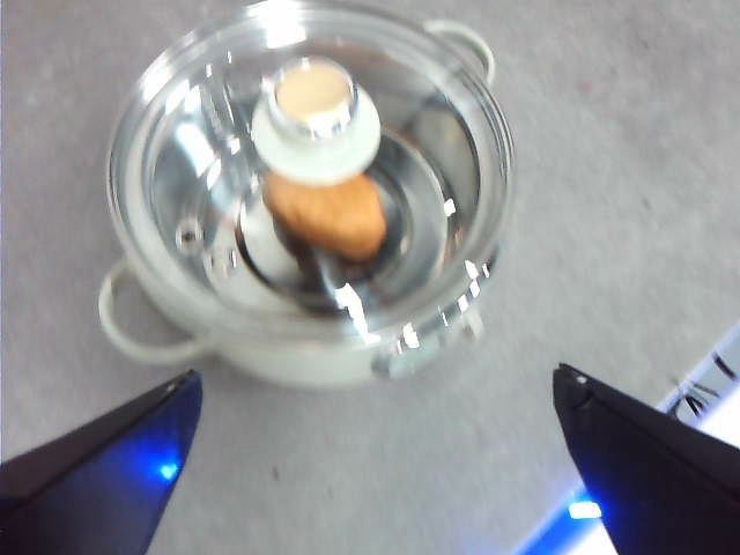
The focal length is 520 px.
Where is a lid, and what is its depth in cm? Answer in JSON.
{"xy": [309, 98], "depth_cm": 26.7}
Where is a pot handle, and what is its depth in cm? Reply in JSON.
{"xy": [474, 39], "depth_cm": 38.1}
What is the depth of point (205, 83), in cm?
35.0
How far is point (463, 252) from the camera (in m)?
0.322
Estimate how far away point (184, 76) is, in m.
0.340
